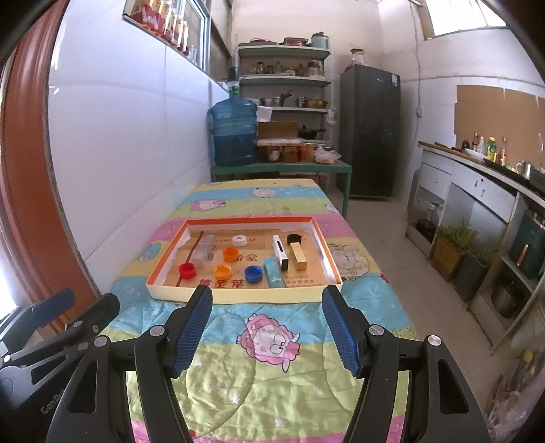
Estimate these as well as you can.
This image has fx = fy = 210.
Say the depth of the table @ (273,382). Answer in a sentence.
Its depth is about 19.1 cm.

Give me the range from the camera to the red cap @ (186,269). Answer in a sentence.
I'd say 35.6 cm.

Please tell me the depth of the shallow cardboard tray @ (237,294) as seen from the camera. Answer in a sentence.
It's 28.4 cm away.

How far does the camera sit from the white box @ (280,251)? Answer in a sentence.
That's 36.9 cm.

I'm trying to figure out if the blue cap @ (254,273) or the spot at pixel (273,126) is closer to the camera. Which? Answer in a sentence.
The blue cap @ (254,273) is in front.

What distance is the dark fridge @ (370,136) from the camera at? Tell me briefly.
179.6 cm or so.

how far away is the white cap @ (239,240) from the camera in this shot
Tell me briefly.
42.6 cm or so.

Checking: how far is the black cap @ (293,238) from my camera right now? Answer in a sentence.
It's about 44.2 cm away.

